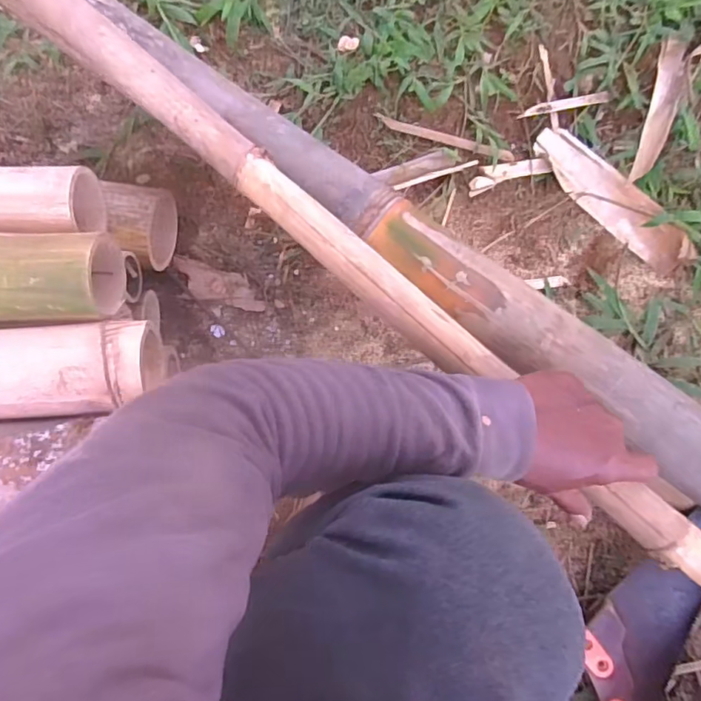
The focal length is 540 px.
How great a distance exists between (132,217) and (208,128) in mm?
143

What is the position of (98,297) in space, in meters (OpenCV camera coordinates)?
(-0.230, -0.048, 0.482)

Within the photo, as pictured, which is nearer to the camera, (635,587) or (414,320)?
(414,320)

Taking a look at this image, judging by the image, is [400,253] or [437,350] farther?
[400,253]

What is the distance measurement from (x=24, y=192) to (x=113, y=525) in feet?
1.35

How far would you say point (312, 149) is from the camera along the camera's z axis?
0.51 metres

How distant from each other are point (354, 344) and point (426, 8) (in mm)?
444

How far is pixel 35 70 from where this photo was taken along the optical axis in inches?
26.25

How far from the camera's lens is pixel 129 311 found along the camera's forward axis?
0.55 metres

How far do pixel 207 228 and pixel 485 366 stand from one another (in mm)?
395

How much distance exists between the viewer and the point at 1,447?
408 mm

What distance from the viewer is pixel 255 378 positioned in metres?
0.29

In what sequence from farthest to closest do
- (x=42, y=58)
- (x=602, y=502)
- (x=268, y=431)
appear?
(x=42, y=58), (x=602, y=502), (x=268, y=431)

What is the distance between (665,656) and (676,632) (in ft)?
0.10

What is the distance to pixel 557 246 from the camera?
2.297 ft

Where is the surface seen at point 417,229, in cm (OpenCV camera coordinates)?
(6.0, -11.0, 49.3)

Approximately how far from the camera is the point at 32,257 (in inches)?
16.73

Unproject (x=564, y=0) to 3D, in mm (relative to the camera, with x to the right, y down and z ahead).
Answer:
(279, -458, 717)

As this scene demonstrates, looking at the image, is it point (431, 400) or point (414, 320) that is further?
point (414, 320)

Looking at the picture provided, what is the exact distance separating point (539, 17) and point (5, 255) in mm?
692

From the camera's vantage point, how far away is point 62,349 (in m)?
0.42

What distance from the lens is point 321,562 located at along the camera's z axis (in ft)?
0.95

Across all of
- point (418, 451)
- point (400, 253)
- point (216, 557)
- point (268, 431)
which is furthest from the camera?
point (400, 253)
